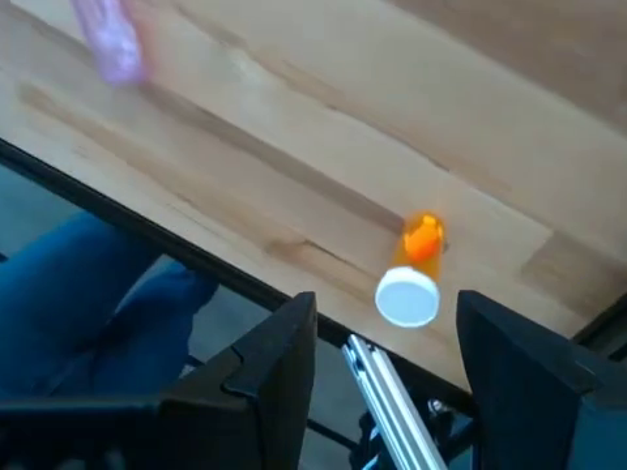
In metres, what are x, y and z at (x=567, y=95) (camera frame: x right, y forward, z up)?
(0.108, 0.169, 0.059)

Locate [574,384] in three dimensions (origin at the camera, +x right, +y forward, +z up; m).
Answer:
(0.038, 0.058, -0.022)

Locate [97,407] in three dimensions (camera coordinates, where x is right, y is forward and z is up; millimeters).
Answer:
(-18, 36, -14)

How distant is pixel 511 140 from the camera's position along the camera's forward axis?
0.186 metres

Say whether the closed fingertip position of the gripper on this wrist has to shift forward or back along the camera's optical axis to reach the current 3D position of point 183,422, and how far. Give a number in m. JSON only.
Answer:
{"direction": "back", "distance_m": 0.068}

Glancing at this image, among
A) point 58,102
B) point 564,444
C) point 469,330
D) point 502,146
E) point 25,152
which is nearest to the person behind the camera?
point 564,444

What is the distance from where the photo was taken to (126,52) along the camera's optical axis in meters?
0.223

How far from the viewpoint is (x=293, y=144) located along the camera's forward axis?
22.6cm

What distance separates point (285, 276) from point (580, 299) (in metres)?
0.173

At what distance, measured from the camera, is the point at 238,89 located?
0.220 metres

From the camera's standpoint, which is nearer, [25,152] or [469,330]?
[469,330]

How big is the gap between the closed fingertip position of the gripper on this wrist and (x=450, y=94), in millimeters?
120

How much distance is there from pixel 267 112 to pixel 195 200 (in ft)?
0.262

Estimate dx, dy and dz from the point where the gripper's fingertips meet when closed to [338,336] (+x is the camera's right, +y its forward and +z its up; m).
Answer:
(-0.003, 0.179, -0.050)

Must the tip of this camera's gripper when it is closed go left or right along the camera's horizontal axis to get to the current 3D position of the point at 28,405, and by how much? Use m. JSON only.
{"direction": "left", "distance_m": 0.044}

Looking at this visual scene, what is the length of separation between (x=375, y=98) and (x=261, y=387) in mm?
166

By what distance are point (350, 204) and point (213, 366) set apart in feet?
0.567

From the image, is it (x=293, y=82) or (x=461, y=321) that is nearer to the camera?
(x=461, y=321)

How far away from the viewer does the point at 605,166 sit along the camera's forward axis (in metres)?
0.178

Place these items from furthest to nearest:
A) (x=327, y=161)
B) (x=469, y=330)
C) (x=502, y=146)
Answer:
(x=327, y=161)
(x=502, y=146)
(x=469, y=330)

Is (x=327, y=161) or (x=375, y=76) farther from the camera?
(x=327, y=161)

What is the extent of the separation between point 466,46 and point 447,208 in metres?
0.078

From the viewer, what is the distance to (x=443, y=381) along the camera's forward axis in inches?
11.01

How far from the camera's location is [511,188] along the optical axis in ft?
0.648

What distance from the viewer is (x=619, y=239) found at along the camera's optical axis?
19.2 centimetres

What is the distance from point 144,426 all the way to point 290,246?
227 mm

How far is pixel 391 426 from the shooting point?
0.262 m
